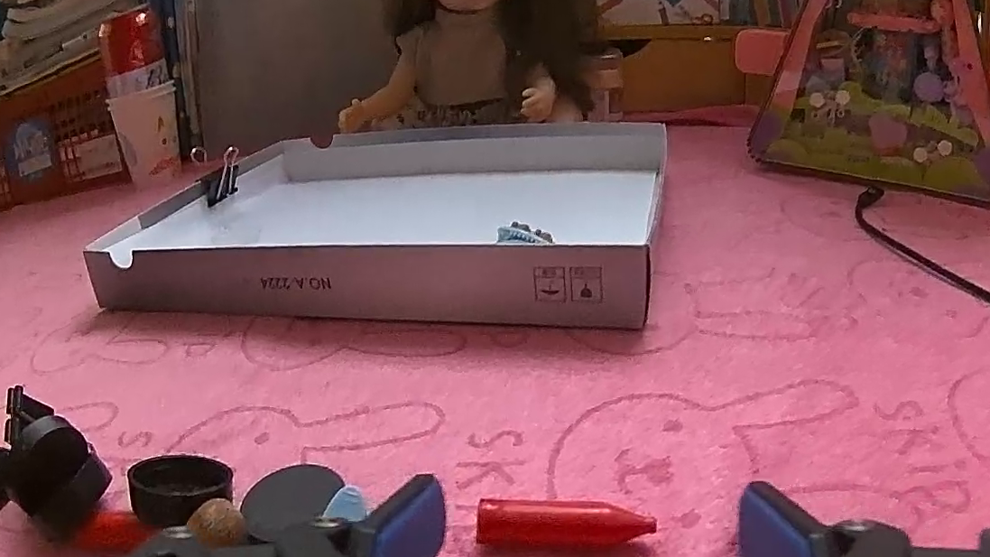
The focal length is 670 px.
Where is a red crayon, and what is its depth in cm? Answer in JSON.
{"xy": [503, 524], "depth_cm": 16.4}
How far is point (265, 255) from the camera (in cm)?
26.7
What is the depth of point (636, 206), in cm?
39.2
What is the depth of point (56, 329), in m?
0.285
